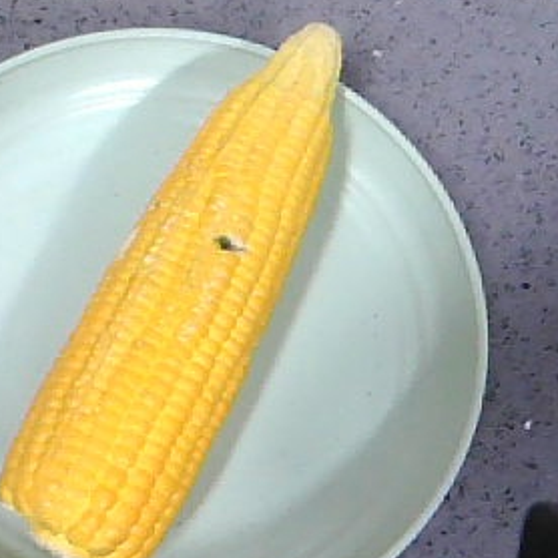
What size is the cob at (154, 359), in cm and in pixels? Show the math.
True size ≈ 17.2 cm
Edge pixels: (57, 554), (322, 25)
Apparent size = √((322 - 57)² + (554 - 25)²) = 592 px
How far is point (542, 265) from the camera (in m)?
0.33
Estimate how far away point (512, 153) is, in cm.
34.3
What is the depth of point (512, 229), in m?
0.33
